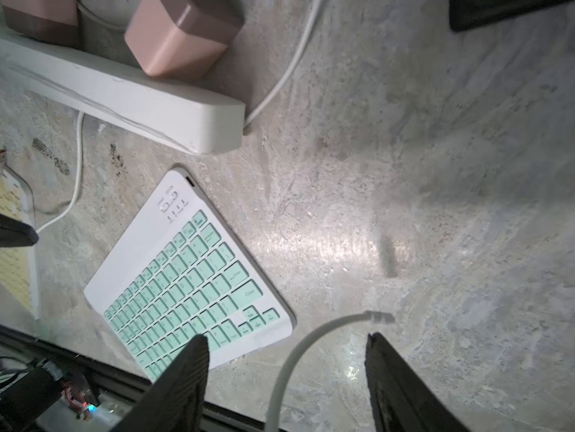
Question: Suppose the pink charger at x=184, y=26 was the goal and the gripper had been traveling to the left as the camera sees it. Has it overshot or stopped short?
Answer: stopped short

Question: Which edge of the photo, right or left, is the mint-keyed wireless keyboard at x=177, y=283 farther from?
Answer: right

Question: Which side of centre, left or right, is the only one the pink charger is absent from?
Answer: right

